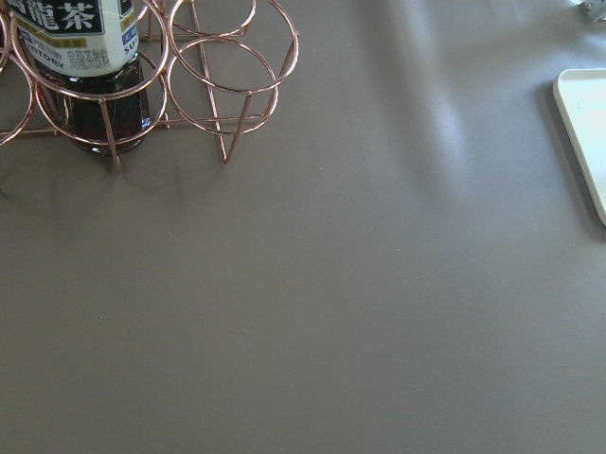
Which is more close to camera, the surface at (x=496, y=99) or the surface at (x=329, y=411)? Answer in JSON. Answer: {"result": "surface at (x=329, y=411)"}
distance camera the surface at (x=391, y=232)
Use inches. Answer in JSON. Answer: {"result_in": 16.7}
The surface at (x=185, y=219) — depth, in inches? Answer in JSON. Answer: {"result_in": 14.4}
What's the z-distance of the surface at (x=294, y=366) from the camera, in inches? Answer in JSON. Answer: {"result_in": 14.2}
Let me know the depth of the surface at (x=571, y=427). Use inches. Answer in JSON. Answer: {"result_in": 16.8}
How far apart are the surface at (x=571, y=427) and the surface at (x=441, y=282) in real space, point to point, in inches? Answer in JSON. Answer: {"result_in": 7.5}
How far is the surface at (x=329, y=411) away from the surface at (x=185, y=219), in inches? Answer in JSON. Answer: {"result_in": 7.8}
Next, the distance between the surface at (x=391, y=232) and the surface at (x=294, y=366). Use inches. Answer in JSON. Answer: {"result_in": 6.1}
